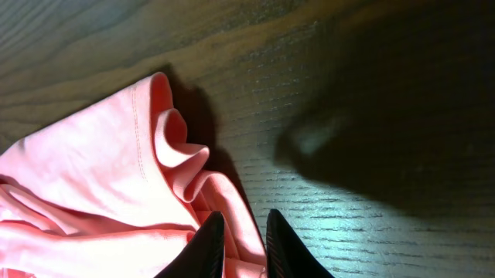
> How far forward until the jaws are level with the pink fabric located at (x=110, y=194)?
0.06 m
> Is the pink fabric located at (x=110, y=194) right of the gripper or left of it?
left
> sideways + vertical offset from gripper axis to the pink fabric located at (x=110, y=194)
0.09 m to the left, 0.03 m down
